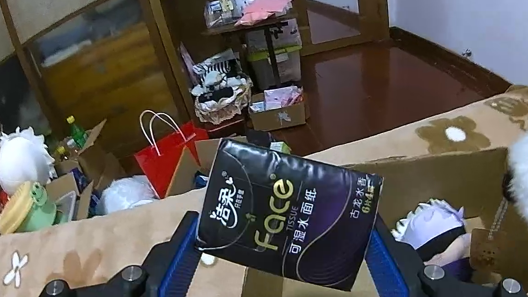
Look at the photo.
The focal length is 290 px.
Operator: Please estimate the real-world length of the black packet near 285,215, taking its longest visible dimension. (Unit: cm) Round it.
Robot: 6 centimeters
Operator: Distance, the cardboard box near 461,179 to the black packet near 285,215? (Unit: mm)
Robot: 223 millimeters
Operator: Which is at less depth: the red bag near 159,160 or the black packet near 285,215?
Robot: the black packet
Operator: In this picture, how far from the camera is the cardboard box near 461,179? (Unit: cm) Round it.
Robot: 24 centimeters
